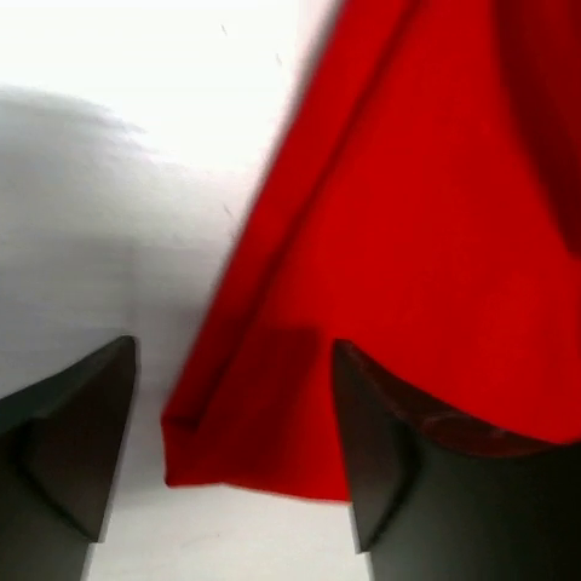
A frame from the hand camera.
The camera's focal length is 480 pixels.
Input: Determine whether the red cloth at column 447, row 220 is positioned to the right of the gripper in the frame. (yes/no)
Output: yes
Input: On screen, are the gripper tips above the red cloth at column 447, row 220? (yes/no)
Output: no
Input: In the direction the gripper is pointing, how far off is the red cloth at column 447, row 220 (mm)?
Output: roughly 42 mm
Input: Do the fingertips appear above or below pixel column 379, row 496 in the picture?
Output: above
